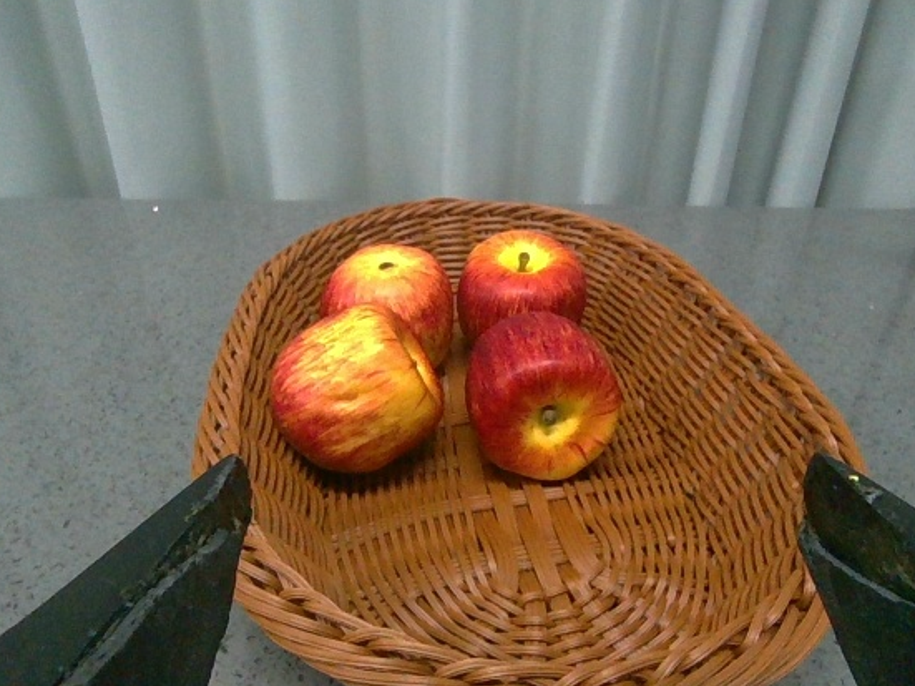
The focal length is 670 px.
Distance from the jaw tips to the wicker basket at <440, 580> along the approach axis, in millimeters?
Close to 88 millimeters.
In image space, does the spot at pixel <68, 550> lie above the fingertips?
No.
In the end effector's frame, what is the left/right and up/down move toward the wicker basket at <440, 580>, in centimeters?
Shift 1.5 centimeters left and 13.6 centimeters down.
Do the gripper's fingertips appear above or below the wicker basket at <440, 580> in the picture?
In the picture, the gripper's fingertips are above the wicker basket at <440, 580>.
